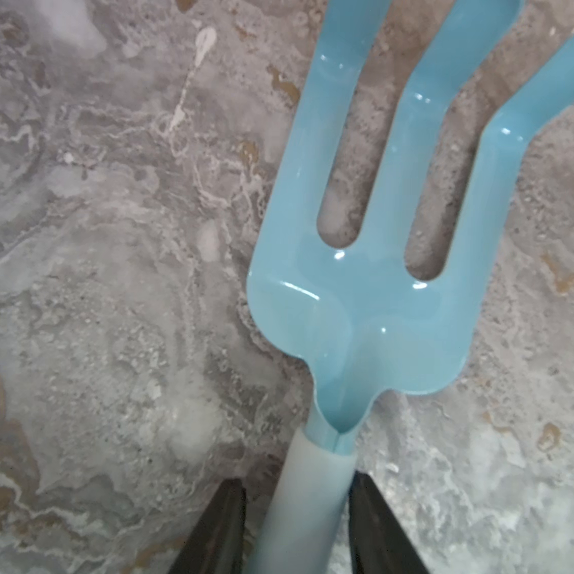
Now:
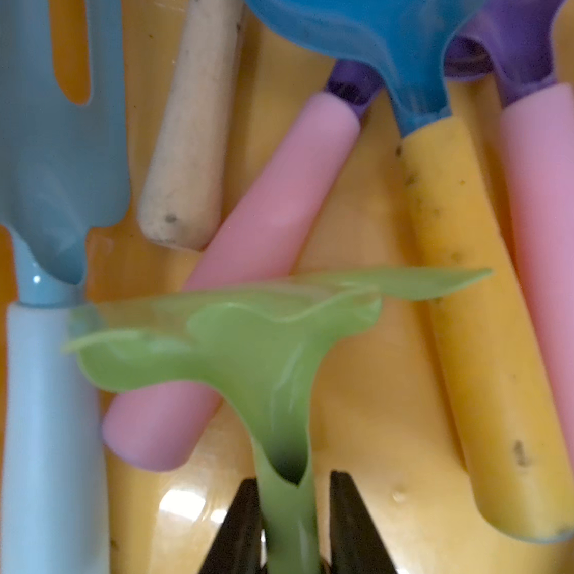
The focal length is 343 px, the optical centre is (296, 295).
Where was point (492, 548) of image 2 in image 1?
out of view
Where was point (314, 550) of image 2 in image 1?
moved
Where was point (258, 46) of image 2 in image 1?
out of view
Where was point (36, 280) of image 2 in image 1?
moved
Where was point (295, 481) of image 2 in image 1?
moved
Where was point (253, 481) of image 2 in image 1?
on the gripper
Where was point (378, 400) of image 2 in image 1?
out of view
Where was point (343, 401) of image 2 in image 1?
out of view
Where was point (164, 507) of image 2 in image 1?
out of view
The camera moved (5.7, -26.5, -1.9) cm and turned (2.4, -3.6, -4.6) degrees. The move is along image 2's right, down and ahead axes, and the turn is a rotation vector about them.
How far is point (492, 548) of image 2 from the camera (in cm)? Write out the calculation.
Same point in image 1: out of view, so can't triangulate
Estimated depth ≈ 10.9 cm
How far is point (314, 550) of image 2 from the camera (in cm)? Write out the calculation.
Same point in image 1: it moved, so can't triangulate
Estimated depth ≈ 7.9 cm
